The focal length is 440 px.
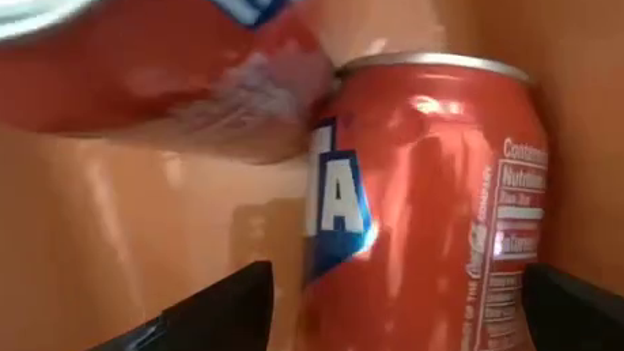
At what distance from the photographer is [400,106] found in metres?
0.092

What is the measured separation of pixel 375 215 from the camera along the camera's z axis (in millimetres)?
91

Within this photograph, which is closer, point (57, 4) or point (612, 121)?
point (57, 4)

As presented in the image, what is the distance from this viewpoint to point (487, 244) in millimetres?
90

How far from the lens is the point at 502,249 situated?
3.58 inches

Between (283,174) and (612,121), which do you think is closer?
(612,121)

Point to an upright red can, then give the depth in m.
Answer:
(430, 230), 0.088 m

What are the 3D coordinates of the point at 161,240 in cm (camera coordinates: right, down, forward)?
(-5.6, 2.4, 16.7)

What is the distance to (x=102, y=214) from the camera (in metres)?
0.167

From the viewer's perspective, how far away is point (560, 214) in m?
0.116

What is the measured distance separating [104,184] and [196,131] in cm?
10.5

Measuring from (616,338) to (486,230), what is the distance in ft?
0.101

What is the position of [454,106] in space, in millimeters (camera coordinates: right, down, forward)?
(30, -14, 90)

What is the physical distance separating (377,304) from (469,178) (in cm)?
3.2

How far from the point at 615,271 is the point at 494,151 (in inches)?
1.77

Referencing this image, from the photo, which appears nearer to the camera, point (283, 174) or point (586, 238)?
point (586, 238)

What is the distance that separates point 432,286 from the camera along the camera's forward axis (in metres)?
0.088

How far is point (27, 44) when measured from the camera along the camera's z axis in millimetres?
46
